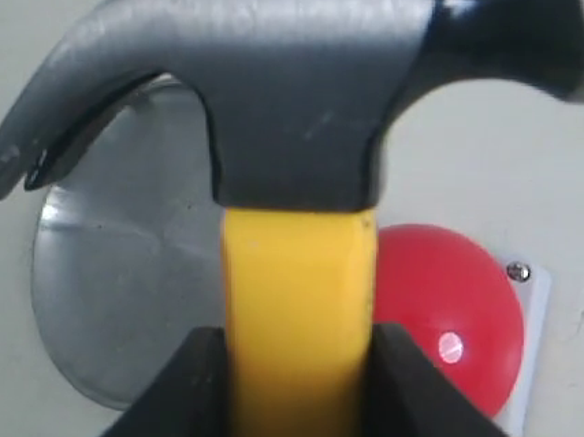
the plate located at x=121, y=283 camera distance	43.3 centimeters
depth at the red button located at x=462, y=314	26.1 centimeters
point x=506, y=45 vs point x=547, y=313 farther	Point x=547, y=313
point x=495, y=168 depth beyond point x=208, y=21	24.4 centimeters
larger camera distance point x=37, y=271 or point x=360, y=23	Point x=37, y=271
depth at point x=338, y=269	9.0 centimeters
